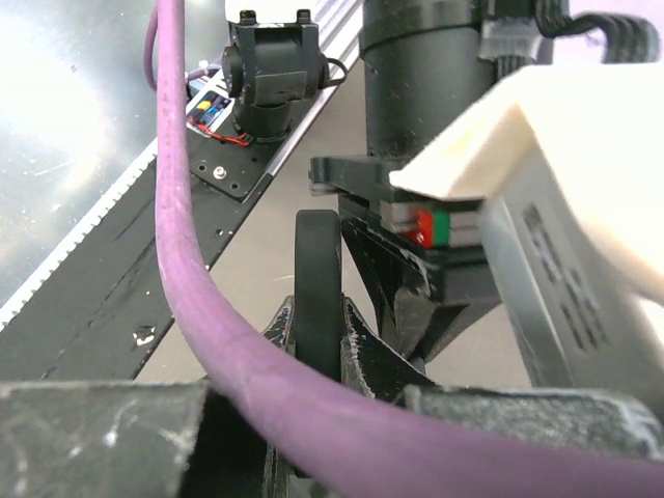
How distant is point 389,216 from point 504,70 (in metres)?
0.050

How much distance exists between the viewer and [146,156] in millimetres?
428

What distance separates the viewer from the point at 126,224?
0.396m

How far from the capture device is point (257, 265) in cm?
41.5

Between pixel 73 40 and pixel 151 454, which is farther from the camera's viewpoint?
pixel 73 40

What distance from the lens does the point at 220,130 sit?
1.488 ft

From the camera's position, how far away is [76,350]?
0.350m

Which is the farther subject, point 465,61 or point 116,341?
point 116,341

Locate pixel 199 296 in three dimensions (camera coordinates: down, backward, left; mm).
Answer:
(7, -67, 22)

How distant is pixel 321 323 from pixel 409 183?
4.0 cm

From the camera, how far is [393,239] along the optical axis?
0.368ft

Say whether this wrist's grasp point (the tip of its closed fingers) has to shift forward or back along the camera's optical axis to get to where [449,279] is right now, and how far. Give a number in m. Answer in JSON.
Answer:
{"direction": "back", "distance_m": 0.056}

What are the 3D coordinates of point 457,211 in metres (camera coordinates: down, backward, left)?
(-0.009, -0.088, -0.027)

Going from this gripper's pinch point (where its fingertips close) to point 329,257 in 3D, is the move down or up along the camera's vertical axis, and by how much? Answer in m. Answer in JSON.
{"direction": "up", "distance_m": 0.019}

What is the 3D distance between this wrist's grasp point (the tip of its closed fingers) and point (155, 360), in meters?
0.277

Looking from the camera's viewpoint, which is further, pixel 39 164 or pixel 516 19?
pixel 39 164

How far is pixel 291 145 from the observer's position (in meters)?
0.473

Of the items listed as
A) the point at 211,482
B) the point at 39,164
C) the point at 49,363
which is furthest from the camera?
the point at 39,164

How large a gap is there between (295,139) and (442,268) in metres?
0.414

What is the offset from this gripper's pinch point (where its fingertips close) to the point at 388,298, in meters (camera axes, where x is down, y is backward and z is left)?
(-0.001, -0.018, -0.027)

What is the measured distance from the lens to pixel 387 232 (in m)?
0.118

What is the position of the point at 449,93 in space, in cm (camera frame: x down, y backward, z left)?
(-4.2, -10.6, -3.1)

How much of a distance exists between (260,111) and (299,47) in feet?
0.283

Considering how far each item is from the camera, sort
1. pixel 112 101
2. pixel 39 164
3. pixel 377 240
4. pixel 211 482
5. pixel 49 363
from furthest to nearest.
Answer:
1. pixel 112 101
2. pixel 39 164
3. pixel 49 363
4. pixel 377 240
5. pixel 211 482

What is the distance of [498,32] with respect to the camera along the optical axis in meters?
0.100

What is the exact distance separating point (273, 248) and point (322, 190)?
0.263m

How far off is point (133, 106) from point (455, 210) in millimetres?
461
